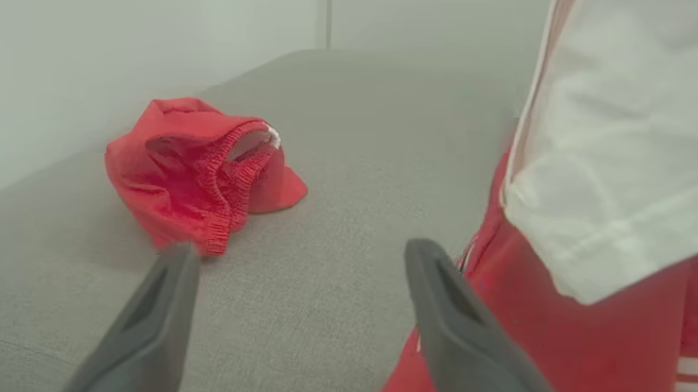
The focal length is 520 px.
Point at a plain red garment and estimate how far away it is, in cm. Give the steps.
Location: (199, 172)
Edge pixels: (133, 214), (267, 123)
Apparent size = sqrt((267 - 133)**2 + (214 - 123)**2) = 162 px
Real size ~ 12.7 cm
Depth = focal length * real size / apparent size = 520 * 12.7 / 162 = 40.8 cm
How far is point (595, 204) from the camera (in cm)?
16.5
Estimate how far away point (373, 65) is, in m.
0.996
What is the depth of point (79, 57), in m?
0.794
